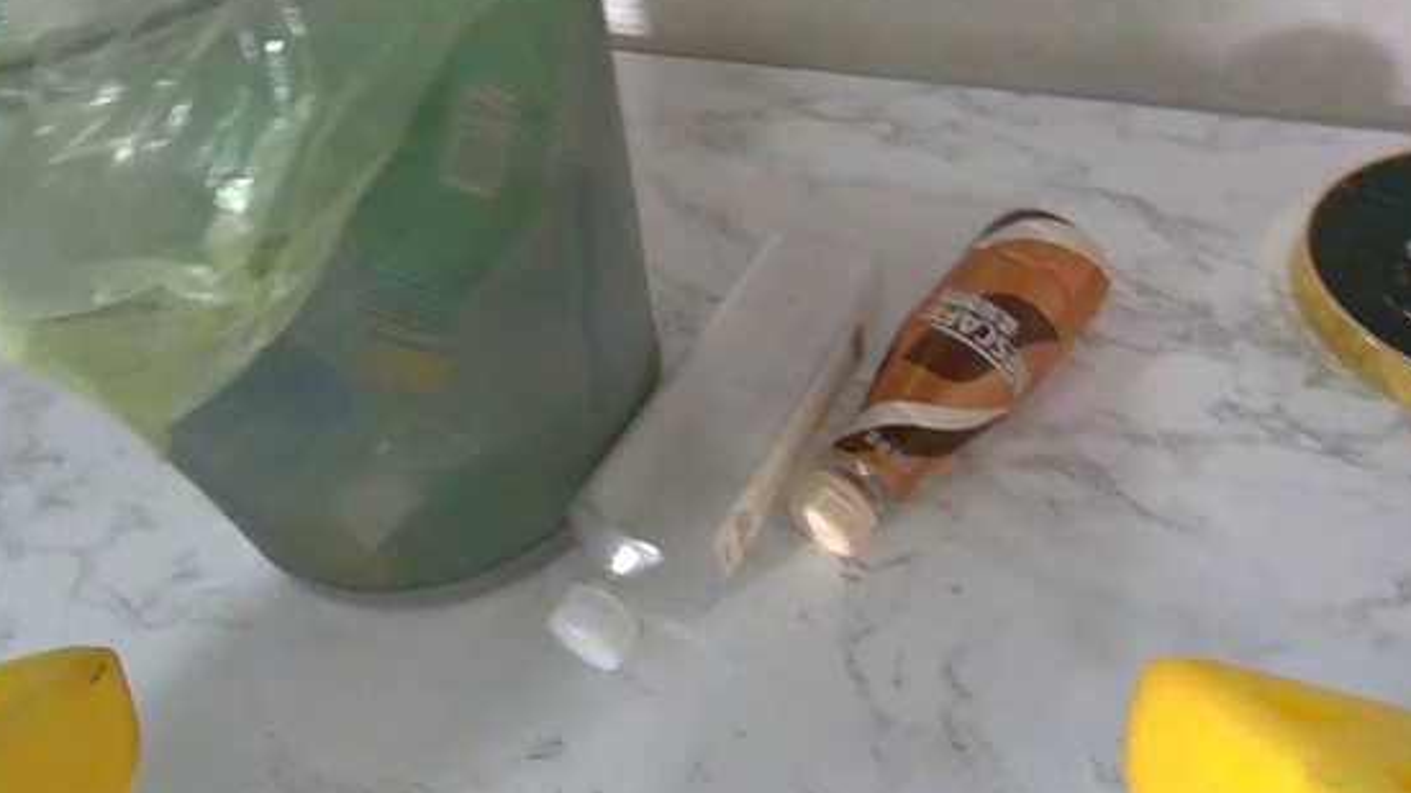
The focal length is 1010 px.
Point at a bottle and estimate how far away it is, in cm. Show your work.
Location: (1024, 291)
Opposite edges: (812, 535), (1078, 229)
Span in the image = √((1078 - 812)² + (535 - 229)²) = 405 px
Actual span ≈ 16.6 cm
Distance from the camera = focal length × actual span / span in the image = 1010 × 16.6 / 405 = 41.4 cm
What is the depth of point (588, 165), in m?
0.338
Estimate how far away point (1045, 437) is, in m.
0.421
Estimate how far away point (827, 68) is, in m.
0.654
